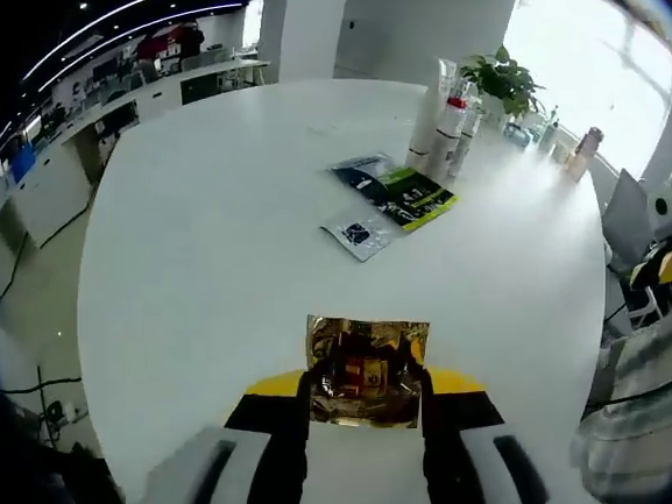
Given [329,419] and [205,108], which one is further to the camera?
[205,108]

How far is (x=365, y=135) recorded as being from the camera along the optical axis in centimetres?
43.5

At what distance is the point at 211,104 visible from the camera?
595mm

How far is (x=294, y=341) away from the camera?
0.576ft

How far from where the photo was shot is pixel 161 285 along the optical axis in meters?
0.19

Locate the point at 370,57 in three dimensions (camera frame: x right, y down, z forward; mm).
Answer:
(357, -2423, 2332)

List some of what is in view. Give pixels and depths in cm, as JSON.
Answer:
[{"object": "potted plant", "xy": [507, 79], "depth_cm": 62.3}, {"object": "white round table", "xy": [210, 256], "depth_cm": 22.1}, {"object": "small dark sachet", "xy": [358, 232], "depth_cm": 25.6}, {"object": "gold foil sachet", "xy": [367, 343], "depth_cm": 11.0}]

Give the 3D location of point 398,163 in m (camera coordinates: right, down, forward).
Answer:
(0.098, -0.142, 0.367)

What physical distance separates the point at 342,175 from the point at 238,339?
0.793 ft

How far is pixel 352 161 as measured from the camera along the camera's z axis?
35.5cm

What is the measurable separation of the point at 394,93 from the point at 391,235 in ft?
2.73

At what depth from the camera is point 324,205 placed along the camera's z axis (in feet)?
0.92

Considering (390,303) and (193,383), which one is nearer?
(193,383)

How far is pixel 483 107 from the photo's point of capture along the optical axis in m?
0.77

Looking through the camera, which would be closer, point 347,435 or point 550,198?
point 347,435

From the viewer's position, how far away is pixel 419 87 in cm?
106.8

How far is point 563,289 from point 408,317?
251mm

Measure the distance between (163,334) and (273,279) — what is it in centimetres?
11.3
